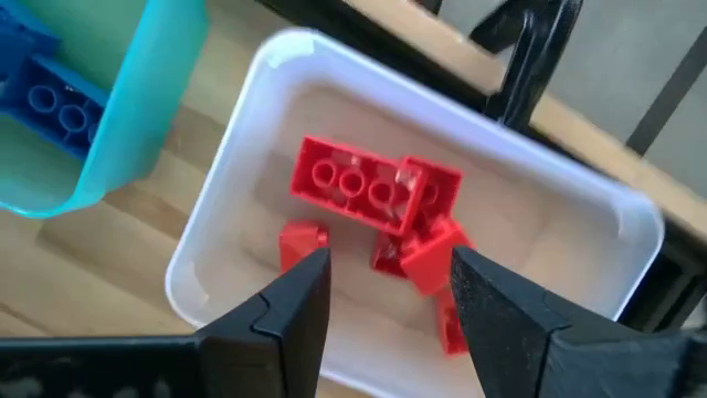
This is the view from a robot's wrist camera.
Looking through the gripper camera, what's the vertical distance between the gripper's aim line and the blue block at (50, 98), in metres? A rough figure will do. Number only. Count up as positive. 0.04
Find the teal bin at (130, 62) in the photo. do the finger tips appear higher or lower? Lower
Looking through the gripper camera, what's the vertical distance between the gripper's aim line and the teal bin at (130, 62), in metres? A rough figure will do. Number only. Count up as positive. 0.06
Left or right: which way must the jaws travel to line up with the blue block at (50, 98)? left
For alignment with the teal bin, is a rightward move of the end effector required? No
